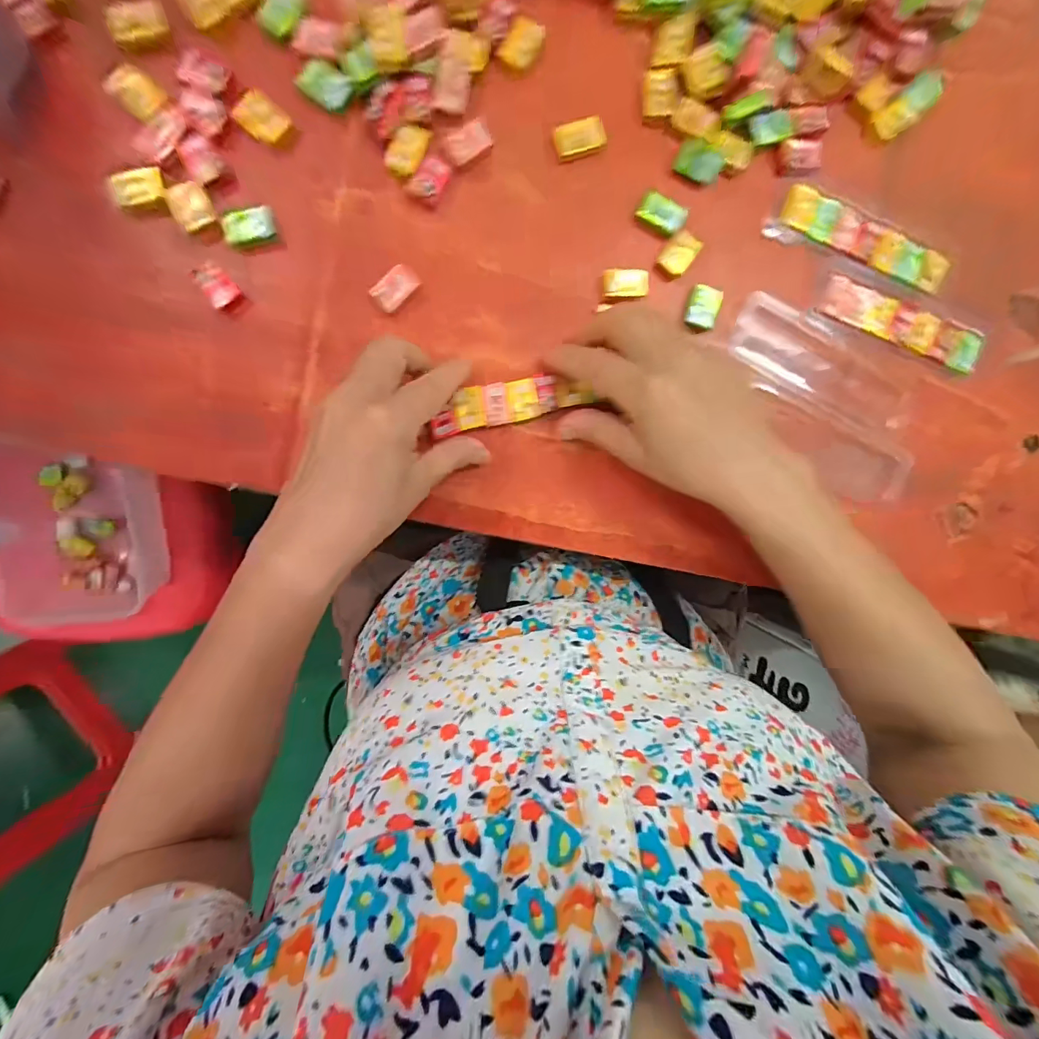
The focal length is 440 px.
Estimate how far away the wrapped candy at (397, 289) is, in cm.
26.9
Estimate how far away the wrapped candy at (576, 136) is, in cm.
26.9
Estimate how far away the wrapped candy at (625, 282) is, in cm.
28.0
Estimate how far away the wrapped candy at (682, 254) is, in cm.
28.2
